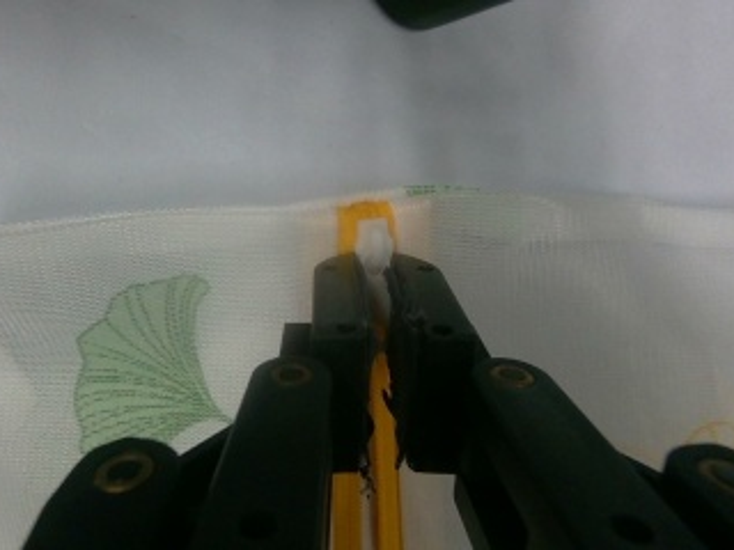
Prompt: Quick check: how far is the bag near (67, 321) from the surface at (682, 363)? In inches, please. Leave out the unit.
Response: 5.5

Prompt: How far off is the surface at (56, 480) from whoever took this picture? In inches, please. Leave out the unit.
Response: 4.1

